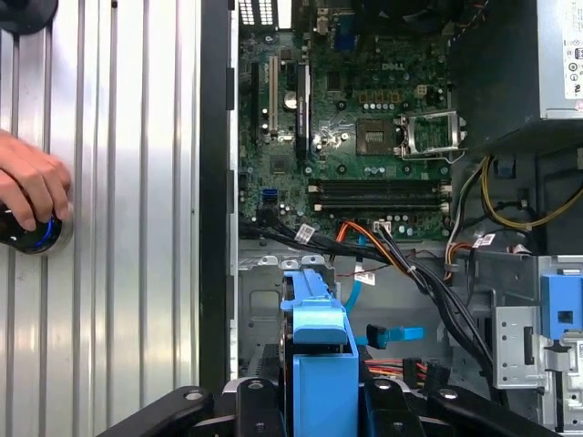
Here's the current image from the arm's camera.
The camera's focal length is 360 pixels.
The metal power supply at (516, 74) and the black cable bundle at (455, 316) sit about 21.4 centimetres from each other.
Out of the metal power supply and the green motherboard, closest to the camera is the metal power supply.
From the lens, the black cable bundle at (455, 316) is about 31.9 centimetres away.
